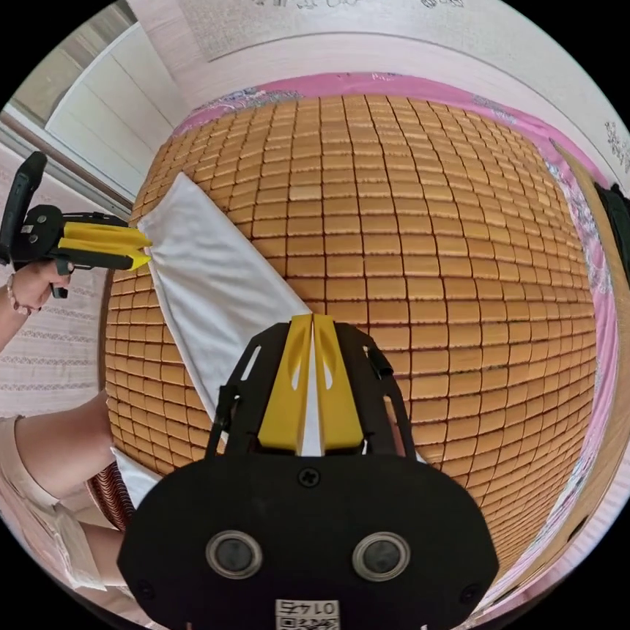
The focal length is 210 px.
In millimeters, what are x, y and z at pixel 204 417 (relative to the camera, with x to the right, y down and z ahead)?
(-131, 121, 206)

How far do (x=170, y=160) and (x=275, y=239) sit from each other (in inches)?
13.85

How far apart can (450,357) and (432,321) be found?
4.2 cm

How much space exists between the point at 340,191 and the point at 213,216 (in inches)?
6.74

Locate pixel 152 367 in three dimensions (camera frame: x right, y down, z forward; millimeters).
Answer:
(-225, 72, 225)

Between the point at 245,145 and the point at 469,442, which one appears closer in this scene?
the point at 469,442

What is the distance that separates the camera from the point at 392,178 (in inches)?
8.48

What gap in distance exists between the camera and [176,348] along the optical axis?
22.3 centimetres

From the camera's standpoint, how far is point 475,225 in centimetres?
19.4

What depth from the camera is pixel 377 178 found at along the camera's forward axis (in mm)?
218

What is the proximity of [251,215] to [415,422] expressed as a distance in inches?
11.85

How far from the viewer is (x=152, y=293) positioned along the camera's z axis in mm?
241

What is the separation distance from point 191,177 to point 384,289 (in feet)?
1.157

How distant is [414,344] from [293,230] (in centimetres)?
18.0

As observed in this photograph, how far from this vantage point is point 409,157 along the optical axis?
21.6 cm

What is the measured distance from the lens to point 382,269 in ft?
0.668

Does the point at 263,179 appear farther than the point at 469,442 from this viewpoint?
Yes

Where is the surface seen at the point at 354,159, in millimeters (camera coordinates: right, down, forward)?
(53, -207, 226)

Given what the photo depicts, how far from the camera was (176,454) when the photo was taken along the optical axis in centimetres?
20.3

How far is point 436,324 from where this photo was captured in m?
0.187
